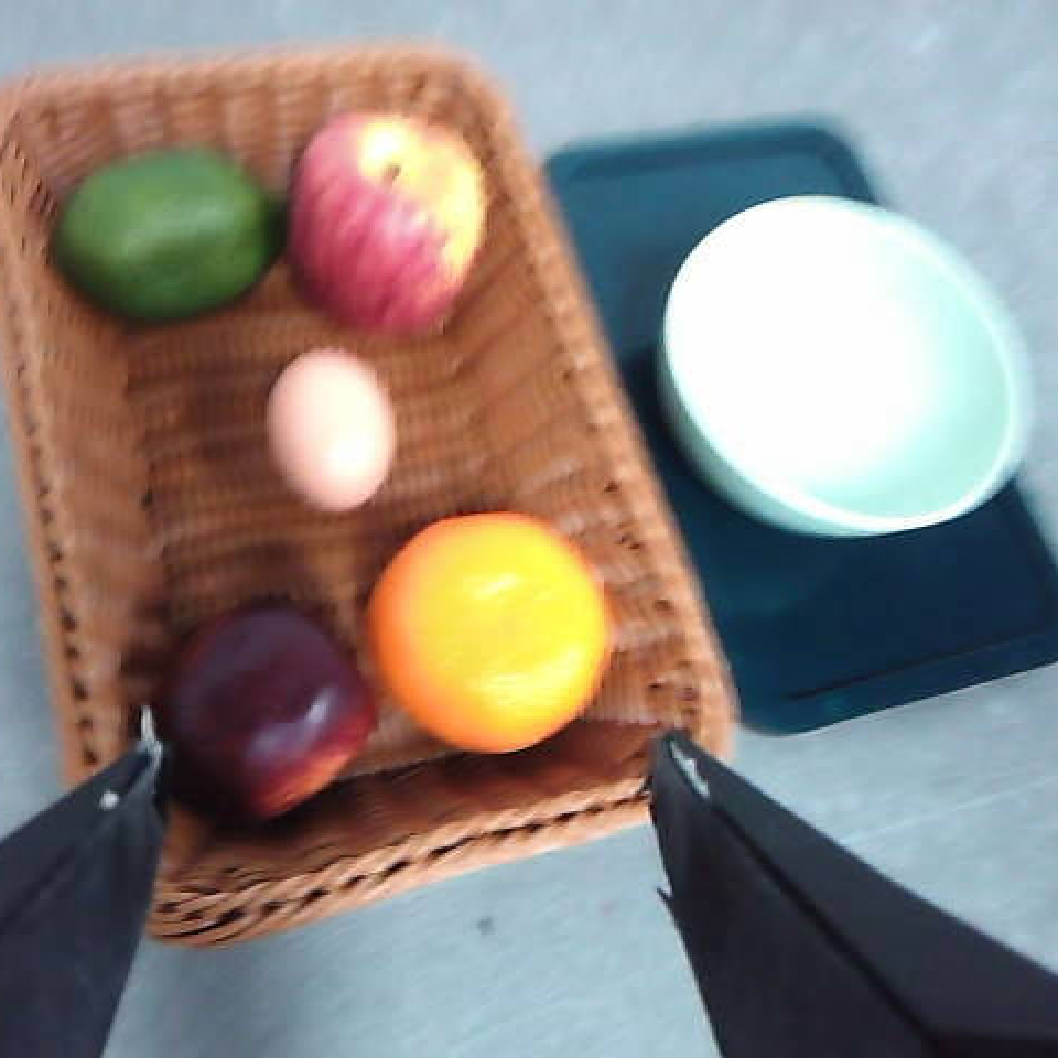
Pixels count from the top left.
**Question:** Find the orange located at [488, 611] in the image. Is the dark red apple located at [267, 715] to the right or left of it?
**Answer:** left

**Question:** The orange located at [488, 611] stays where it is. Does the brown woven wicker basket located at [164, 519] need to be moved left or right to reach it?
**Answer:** right

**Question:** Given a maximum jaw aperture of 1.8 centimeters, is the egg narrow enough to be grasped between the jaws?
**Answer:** nope

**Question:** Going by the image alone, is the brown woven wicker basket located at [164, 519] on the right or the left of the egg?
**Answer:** left

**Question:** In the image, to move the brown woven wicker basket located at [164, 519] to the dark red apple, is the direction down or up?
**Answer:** down

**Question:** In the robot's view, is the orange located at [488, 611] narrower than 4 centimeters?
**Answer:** nope

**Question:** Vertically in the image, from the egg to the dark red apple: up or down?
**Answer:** down

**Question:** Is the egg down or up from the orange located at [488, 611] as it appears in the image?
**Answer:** up

